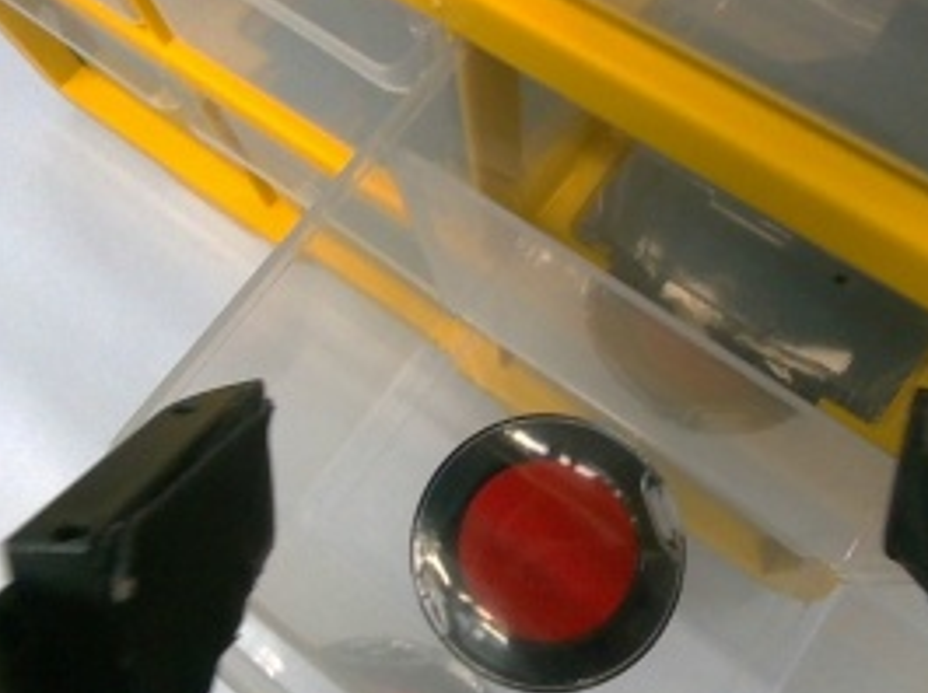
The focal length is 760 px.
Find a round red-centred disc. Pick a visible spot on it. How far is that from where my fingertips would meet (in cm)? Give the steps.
Where the fingertips would meet: pixel (563, 425), depth ≈ 11.2 cm
Round red-centred disc: pixel (548, 540), depth ≈ 17.1 cm
Forward = object depth − fingertip depth = 17.1 − 11.2 = 5.9 cm
Right of the fingertips ≈ 0.1 cm
Down from the fingertips ≈ 2.9 cm
Total distance = √(forward² + right² + down²) = √(5.9² + 0.1² + 2.9²) = 6.6 cm
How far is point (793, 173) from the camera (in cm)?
9.9
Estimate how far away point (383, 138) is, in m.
0.122
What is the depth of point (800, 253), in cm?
19.1
